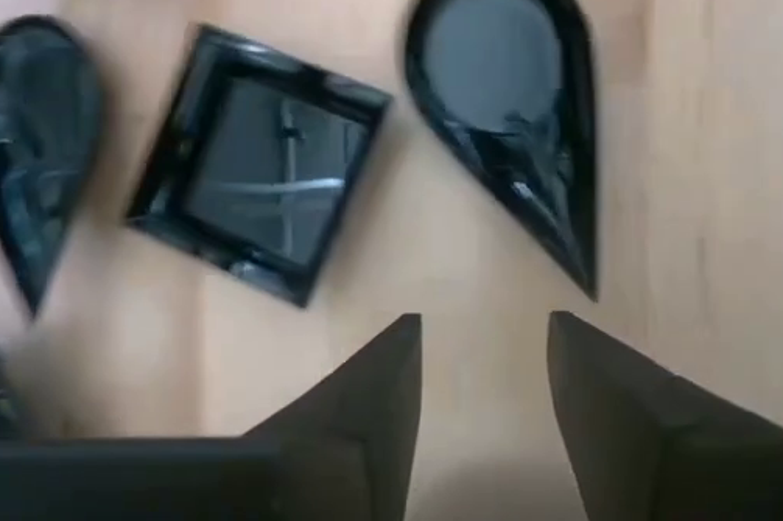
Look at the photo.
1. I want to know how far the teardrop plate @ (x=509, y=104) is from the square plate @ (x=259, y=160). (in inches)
2.9
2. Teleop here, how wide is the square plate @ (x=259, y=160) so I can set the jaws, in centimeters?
5.8
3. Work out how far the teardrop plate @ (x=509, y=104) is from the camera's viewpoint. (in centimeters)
13.1
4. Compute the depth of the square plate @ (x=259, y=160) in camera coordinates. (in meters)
0.149
